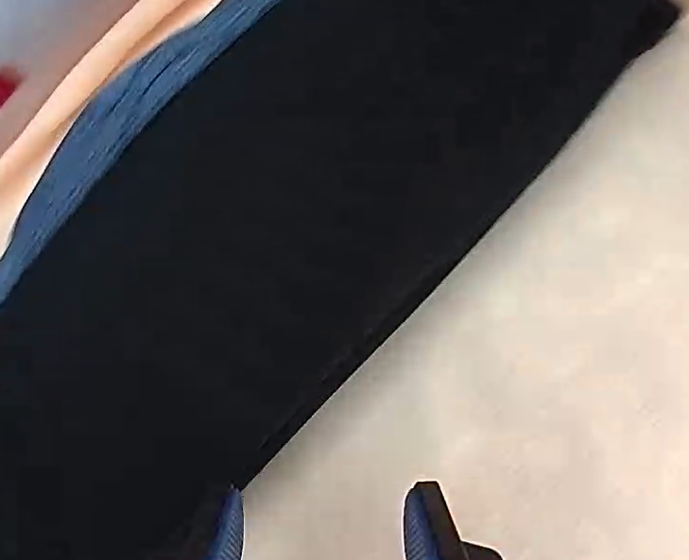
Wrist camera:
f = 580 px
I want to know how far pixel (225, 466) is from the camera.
~0.167 m.
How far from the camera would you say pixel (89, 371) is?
~0.194 m.
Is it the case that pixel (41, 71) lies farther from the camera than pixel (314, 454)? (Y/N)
Y.
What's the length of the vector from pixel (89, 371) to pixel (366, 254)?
~0.109 m.
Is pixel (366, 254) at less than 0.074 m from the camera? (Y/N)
N.
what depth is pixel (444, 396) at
~0.148 m.
